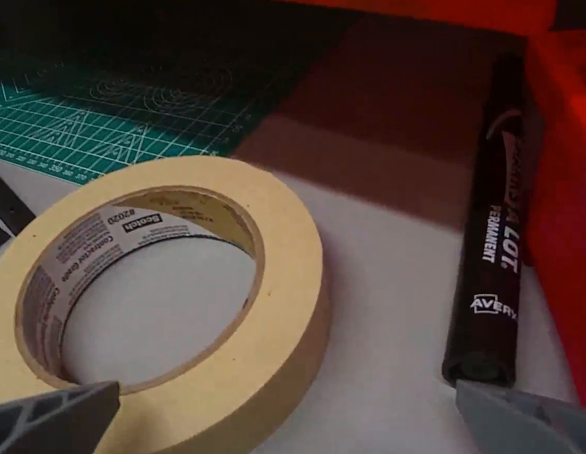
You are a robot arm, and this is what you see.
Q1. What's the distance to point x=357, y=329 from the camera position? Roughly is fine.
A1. 16 cm

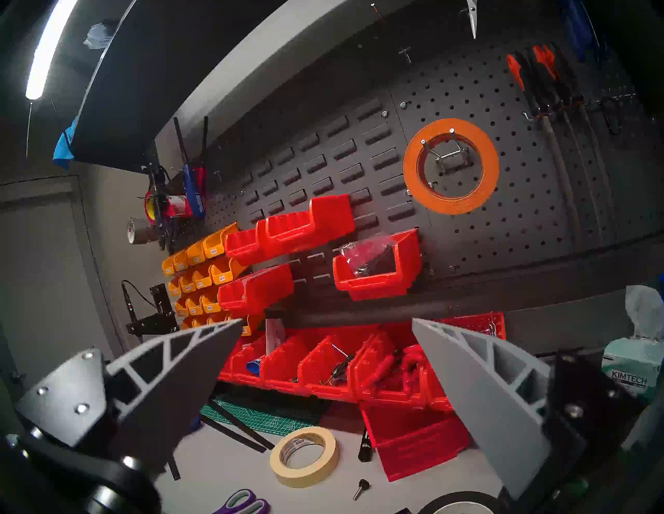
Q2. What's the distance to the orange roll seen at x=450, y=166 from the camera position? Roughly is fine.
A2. 41 cm

